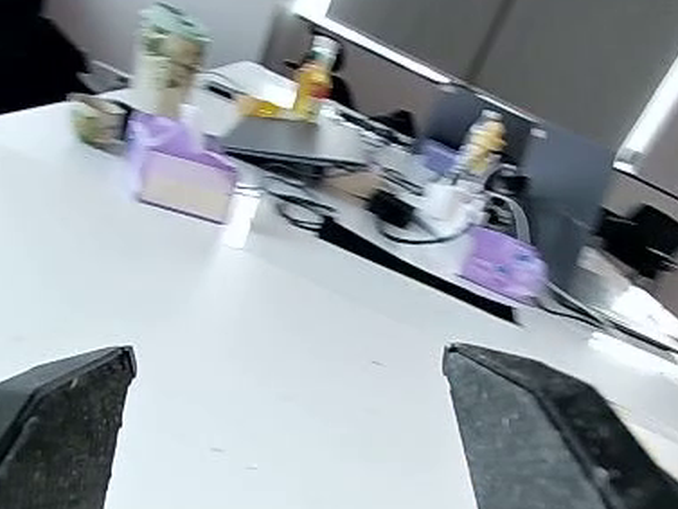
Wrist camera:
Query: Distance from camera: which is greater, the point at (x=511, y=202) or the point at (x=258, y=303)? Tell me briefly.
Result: the point at (x=511, y=202)
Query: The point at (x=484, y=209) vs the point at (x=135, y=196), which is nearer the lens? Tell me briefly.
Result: The point at (x=135, y=196) is the nearer one.
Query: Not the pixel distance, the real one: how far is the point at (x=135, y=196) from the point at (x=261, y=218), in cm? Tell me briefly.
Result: About 16.2 centimeters.
